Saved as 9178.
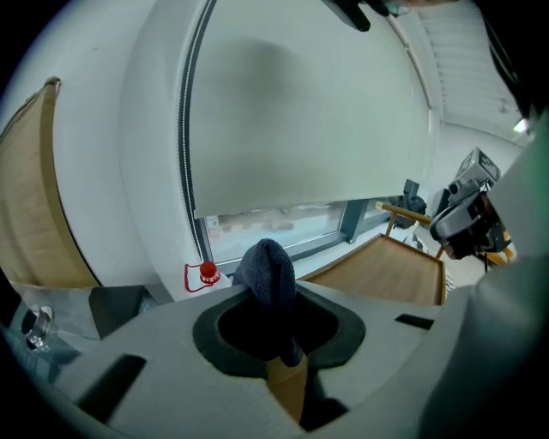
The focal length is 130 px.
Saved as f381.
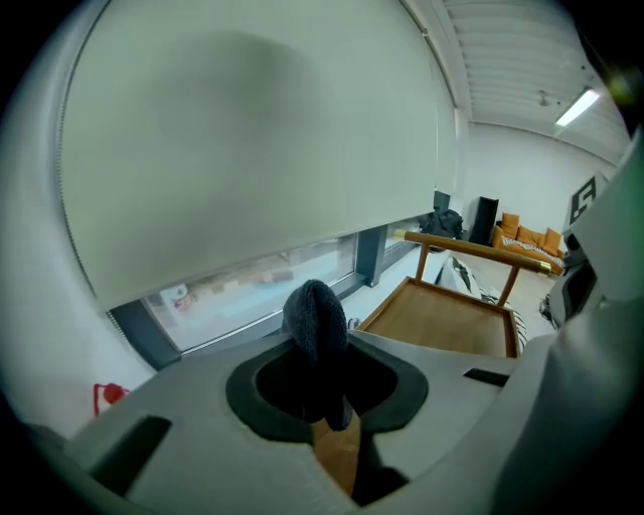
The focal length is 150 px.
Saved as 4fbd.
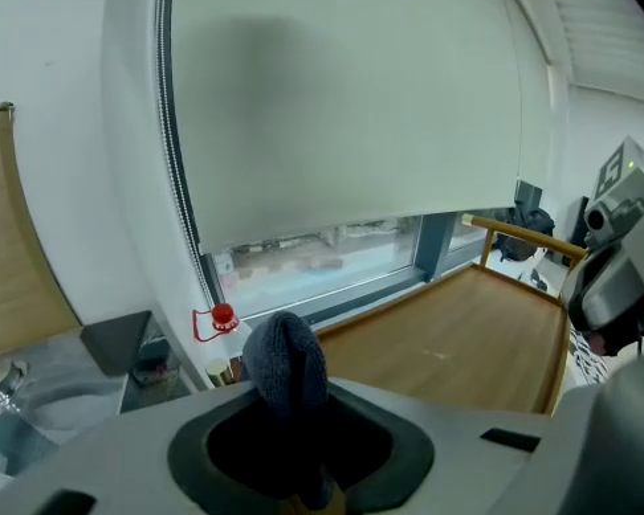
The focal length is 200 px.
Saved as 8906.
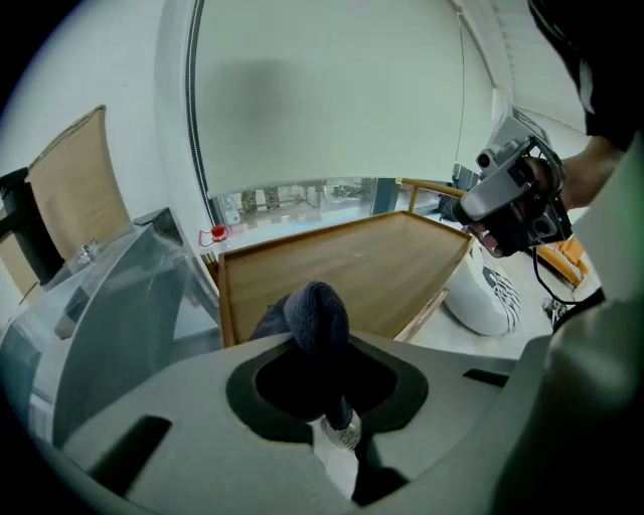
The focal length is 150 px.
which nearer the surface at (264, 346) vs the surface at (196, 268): the surface at (264, 346)
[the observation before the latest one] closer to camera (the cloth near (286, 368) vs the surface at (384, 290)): the cloth near (286, 368)
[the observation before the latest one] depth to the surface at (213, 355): 9.0 in
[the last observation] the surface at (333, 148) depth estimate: 18.9 in
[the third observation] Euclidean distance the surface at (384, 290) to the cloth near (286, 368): 30.9 in
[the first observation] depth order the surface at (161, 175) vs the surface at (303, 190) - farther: the surface at (303, 190)
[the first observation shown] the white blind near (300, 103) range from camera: 12.1 in
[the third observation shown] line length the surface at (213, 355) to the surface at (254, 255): 23.8 in
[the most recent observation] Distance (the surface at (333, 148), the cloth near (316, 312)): 22.7 in
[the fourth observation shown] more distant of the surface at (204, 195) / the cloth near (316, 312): the surface at (204, 195)
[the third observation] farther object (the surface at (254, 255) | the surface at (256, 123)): the surface at (254, 255)
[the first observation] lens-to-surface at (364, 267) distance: 11.9 in
